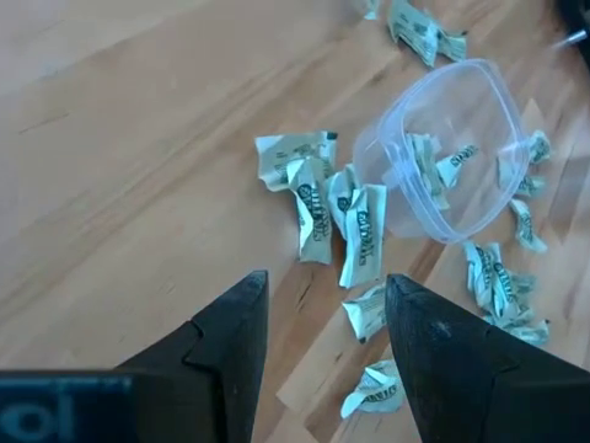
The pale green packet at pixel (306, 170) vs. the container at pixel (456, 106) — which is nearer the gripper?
pale green packet
